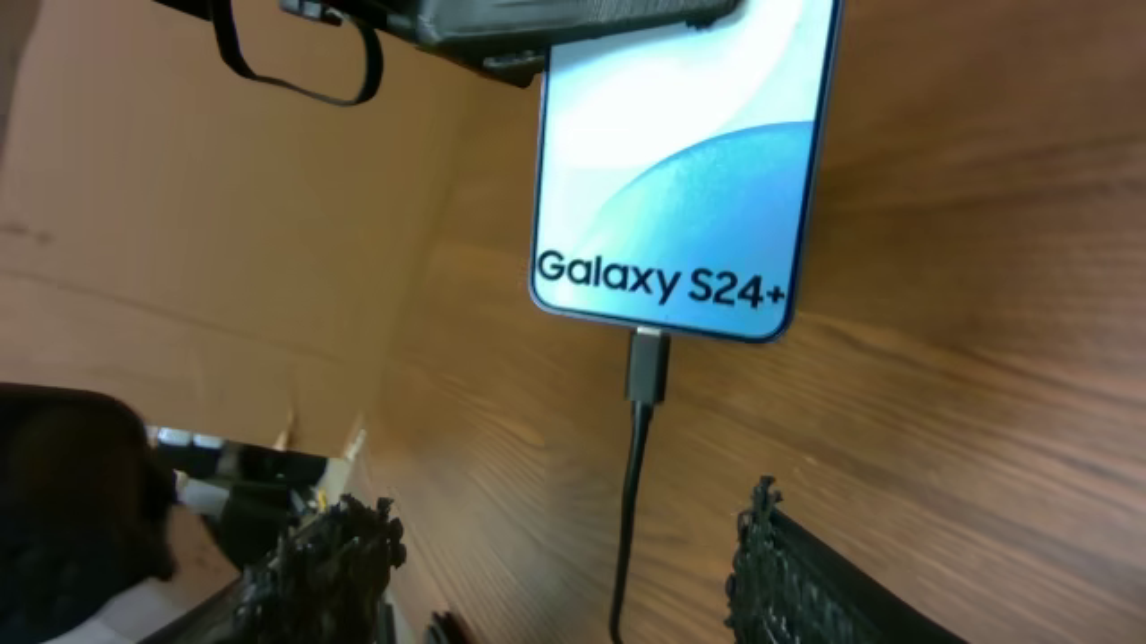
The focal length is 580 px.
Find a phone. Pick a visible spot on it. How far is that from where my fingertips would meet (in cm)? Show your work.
Where the fingertips would meet: at (566, 532), depth ≈ 9.5 cm
Phone: at (683, 106), depth ≈ 15.0 cm
Forward = object depth − fingertip depth = 15.0 − 9.5 = 5.5 cm
Right of the fingertips ≈ 3.0 cm
Down from the fingertips ≈ -9.0 cm
Distance = √(forward² + right² + down²) = √(5.5² + 3.0² + (-9.0)²) = 11.0 cm
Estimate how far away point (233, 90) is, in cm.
72.6
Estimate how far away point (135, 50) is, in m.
0.667
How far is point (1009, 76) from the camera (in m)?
0.312
